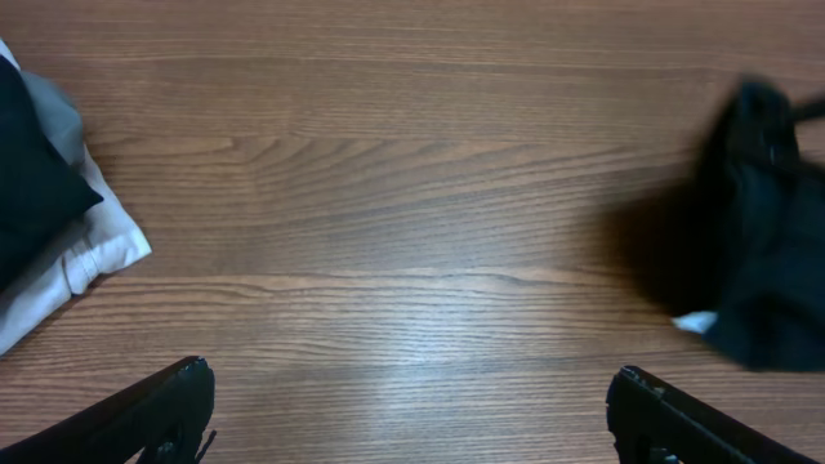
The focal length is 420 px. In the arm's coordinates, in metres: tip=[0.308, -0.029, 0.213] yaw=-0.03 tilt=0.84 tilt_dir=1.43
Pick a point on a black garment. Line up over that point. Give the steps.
Black garment: at (757, 213)
Where the gripper would land: (374, 393)
Gap right in the image ≈ 0.213 m
Gap up in the image ≈ 0.097 m
Image right, in the arm's axes = (cos(yaw), sin(yaw)) = (cos(-0.03), sin(-0.03)) = (1.000, -0.030)
Image up, in the arm's axes = (-sin(yaw), cos(yaw)) = (0.030, 1.000)
Move = gap right × image right + gap up × image up = 0.213 × (1.000, -0.030) + 0.097 × (0.030, 1.000) = (0.216, 0.091) m
Target = tip + move = (0.308, -0.029) + (0.216, 0.091) = (0.524, 0.062) m
Distance to move = √(0.216² + 0.091²) = 0.234 m
Lined up to begin with (within 0.02 m)? 0.234 ≥ 0.02, so no
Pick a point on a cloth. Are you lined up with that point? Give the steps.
Cloth: at (101, 244)
Where the gripper would land: (374, 393)
Gap right in the image ≈ -0.194 m
Gap up in the image ≈ 0.093 m
Image right, in the arm's axes = (cos(yaw), sin(yaw)) = (cos(-0.03), sin(-0.03)) = (1.000, -0.030)
Image up, in the arm's axes = (-sin(yaw), cos(yaw)) = (0.030, 1.000)
Move = gap right × image right + gap up × image up = -0.194 × (1.000, -0.030) + 0.093 × (0.030, 1.000) = (-0.191, 0.099) m
Target = tip + move = (0.308, -0.029) + (-0.191, 0.099) = (0.117, 0.070) m
Distance to move = √((-0.191)² + 0.099²) = 0.215 m
Lined up (within 0.02 m)? 0.215 ≥ 0.02, so no
